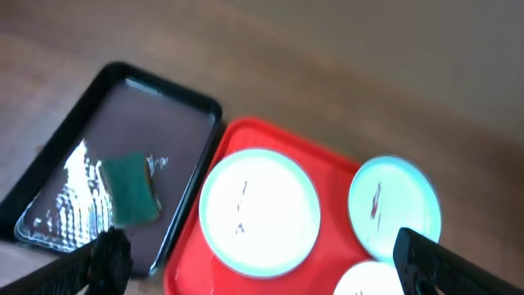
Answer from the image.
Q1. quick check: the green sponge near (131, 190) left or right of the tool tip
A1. In this image, the green sponge near (131, 190) sits on the gripper's left.

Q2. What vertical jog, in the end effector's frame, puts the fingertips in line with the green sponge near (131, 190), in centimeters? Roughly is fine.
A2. The gripper's vertical error to the green sponge near (131, 190), expressed in its own frame, is 13 centimeters down.

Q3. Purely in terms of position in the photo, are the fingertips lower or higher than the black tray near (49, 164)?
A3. In the photo, the fingertips appear lower than the black tray near (49, 164).

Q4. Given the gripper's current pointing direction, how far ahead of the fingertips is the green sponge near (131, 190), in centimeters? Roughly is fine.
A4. Along the gripper's pointing direction, the green sponge near (131, 190) lies ahead of the fingertips by 21 centimeters.

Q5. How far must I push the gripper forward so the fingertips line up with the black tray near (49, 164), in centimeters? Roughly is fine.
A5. Along where the gripper points, the separation between its tips and the black tray near (49, 164) is 22 centimeters.

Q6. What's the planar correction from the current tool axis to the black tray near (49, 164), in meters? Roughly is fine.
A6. The alignment correction needed for the black tray near (49, 164) in the gripper's own frame is 0.28 meters to the left and 0.10 meters down.

